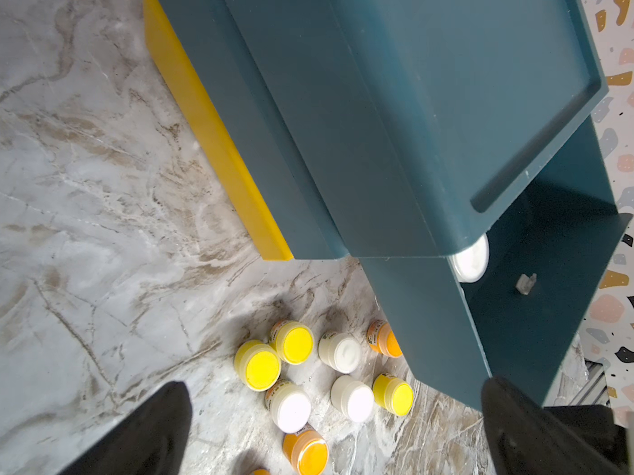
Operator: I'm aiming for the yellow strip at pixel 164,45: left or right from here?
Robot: left
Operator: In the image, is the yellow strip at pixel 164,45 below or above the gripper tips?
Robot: Above.
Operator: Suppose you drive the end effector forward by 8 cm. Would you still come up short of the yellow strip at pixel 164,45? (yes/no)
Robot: Yes.
